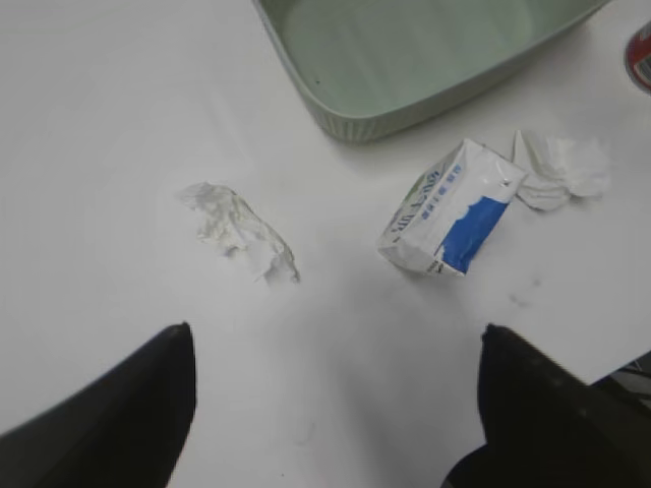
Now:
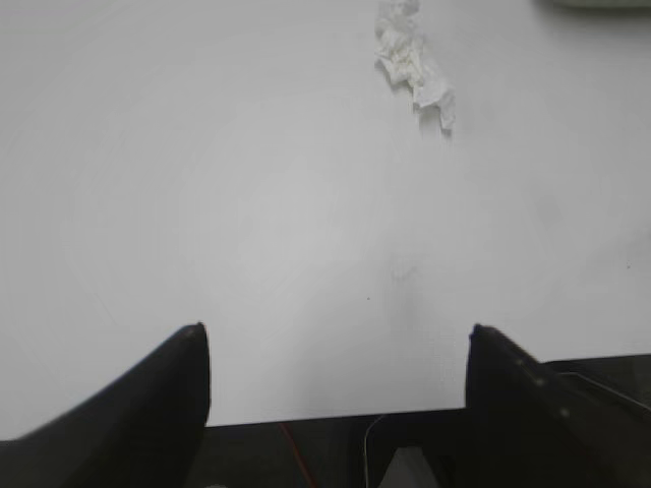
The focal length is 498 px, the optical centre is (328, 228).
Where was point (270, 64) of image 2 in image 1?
[98, 280]
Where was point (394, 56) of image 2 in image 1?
[213, 232]
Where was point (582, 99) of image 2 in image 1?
[403, 195]
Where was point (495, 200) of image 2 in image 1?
[364, 324]
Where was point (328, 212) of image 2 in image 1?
[214, 404]
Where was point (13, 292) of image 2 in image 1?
out of view
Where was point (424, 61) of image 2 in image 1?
[243, 231]
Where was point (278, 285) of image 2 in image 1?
out of view
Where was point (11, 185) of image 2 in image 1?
out of view
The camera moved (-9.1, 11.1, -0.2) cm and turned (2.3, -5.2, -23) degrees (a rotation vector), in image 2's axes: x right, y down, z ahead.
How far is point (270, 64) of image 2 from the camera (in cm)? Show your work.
In image 1: (98, 280)
Lens distortion: small
With the camera's turn undone = (98, 280) rotated by (-2.3, 5.2, 23) degrees = (144, 215)
Parallax in y = 215 - 64 = 151 px
Pixels from centre = 215 - 228 = -13 px
Depth = (focal length * move down - pixels from centre * move ahead) / parallax = (498 * 11.1 - (-13) * (-0.2)) / 151 = (5527.8 - 2.6) / 151 = 5525.2 / 151 = 36.6 cm
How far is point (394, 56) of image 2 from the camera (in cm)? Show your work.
In image 1: (213, 232)
Lens distortion: small
With the camera's turn undone = (213, 232) rotated by (-2.3, 5.2, 23) degrees = (262, 216)
Parallax in y = 216 - 56 = 160 px
Pixels from centre = 216 - 228 = -12 px
Depth = (focal length * move down - pixels from centre * move ahead) / parallax = (498 * 11.1 - (-12) * (-0.2)) / 160 = (5527.8 - 2.4) / 160 = 5525.4 / 160 = 34.5 cm
